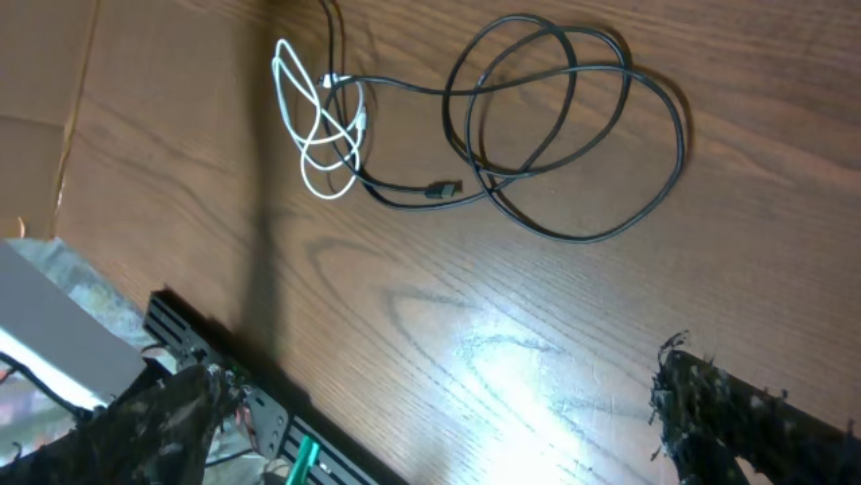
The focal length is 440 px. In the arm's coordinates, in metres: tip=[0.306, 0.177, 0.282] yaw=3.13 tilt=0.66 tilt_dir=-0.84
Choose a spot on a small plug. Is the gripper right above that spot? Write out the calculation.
Small plug: at (444, 189)
Going straight down, the gripper lands at: (593, 297)
Error right in the image: about -0.130 m
Error up in the image: about 0.095 m
Image right, in the arm's axes = (cos(yaw), sin(yaw)) = (cos(3.13), sin(3.13)) = (-1.000, 0.012)
Image up, in the arm's axes = (-sin(yaw), cos(yaw)) = (-0.012, -1.000)
Move = error right * image right + error up * image up = -0.130 * (-1.000, 0.012) + 0.095 * (-0.012, -1.000) = (0.129, -0.097) m
New position = tip + move = (0.306, 0.177) + (0.129, -0.097) = (0.435, 0.080) m
Distance to move = sqrt(0.129^2 + (-0.097)^2) = 0.161 m
Lined up (within 0.02 m)? 0.161 >= 0.02, so no
